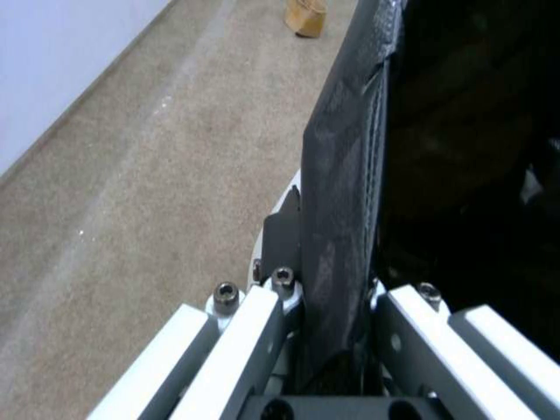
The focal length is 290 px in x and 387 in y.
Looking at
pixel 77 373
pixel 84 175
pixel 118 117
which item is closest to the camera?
pixel 77 373

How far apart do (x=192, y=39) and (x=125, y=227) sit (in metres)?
0.570

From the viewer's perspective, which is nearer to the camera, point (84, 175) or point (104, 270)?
point (104, 270)

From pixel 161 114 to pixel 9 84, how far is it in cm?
25.3

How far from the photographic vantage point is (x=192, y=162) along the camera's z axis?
57.2 cm

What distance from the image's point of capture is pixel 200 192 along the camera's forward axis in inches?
20.89

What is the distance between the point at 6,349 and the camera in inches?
13.89

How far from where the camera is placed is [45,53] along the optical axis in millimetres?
521

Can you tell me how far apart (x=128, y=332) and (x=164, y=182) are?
22.4 centimetres

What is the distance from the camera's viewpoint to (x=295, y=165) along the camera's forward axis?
606mm

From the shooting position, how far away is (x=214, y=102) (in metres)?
0.692

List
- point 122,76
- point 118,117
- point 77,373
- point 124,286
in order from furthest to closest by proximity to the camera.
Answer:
point 122,76 > point 118,117 > point 124,286 > point 77,373

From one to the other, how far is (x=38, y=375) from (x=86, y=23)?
0.541 metres

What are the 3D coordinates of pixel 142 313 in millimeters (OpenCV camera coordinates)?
(-193, 112, 397)

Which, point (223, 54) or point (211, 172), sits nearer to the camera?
point (211, 172)

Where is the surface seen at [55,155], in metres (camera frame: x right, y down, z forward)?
(-0.430, -0.076, 0.535)

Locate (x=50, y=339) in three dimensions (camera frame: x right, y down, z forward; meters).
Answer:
(-0.299, 0.129, 0.364)

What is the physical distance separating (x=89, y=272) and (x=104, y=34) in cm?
47.2

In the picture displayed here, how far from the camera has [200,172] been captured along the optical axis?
1.833 feet

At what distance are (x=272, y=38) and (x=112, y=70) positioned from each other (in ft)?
1.592

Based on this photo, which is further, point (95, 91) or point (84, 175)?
point (95, 91)

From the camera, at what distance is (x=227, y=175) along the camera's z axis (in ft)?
1.849

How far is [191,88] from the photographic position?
71.7 cm
